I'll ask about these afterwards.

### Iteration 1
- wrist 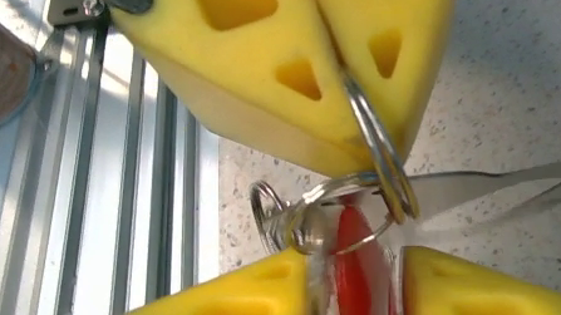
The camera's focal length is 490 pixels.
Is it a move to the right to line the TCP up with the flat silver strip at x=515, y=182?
yep

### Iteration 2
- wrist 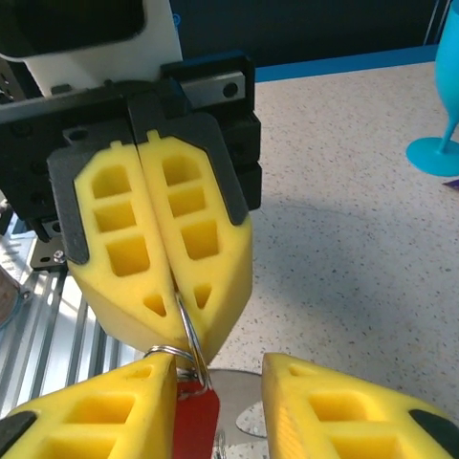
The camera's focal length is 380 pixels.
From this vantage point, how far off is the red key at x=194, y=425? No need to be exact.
roughly 0.10 metres
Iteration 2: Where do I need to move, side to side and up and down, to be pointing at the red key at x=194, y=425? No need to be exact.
left by 0.01 metres / down by 0.02 metres
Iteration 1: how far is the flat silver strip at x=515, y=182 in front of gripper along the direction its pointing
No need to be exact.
roughly 0.15 metres
